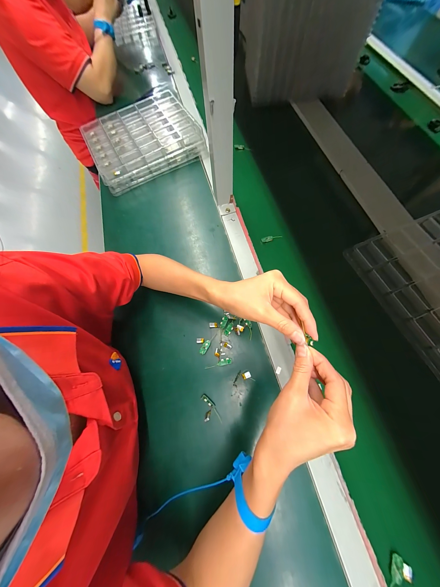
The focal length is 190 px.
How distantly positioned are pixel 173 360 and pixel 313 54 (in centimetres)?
86.2

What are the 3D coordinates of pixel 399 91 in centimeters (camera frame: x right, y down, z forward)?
(57.1, -64.3, 60.8)

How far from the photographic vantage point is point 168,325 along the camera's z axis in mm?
404

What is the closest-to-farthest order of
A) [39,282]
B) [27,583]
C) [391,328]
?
[27,583] < [39,282] < [391,328]

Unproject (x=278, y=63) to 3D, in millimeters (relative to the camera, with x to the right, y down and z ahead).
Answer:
(164, -652, 542)

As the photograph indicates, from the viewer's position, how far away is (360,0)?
17.89 inches

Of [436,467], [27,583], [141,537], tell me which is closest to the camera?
[27,583]

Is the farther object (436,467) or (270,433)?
(436,467)

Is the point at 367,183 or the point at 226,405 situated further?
the point at 367,183

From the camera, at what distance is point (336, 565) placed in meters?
0.27

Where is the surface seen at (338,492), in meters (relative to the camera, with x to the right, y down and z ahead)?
(0.180, 0.302, 0.291)

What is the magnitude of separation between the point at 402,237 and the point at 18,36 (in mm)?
1110

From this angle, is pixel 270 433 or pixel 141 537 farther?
pixel 141 537

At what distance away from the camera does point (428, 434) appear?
1.920ft

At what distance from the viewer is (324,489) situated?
0.29 metres

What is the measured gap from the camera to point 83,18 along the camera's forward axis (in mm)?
737

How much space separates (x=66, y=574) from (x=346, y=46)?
1.06 m

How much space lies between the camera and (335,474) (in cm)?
29.8

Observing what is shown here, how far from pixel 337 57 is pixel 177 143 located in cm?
50.0

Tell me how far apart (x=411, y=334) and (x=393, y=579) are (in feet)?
1.15

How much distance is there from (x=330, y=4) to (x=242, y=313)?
78.2 cm

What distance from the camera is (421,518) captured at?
1.533 feet

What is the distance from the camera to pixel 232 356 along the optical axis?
36.8 centimetres
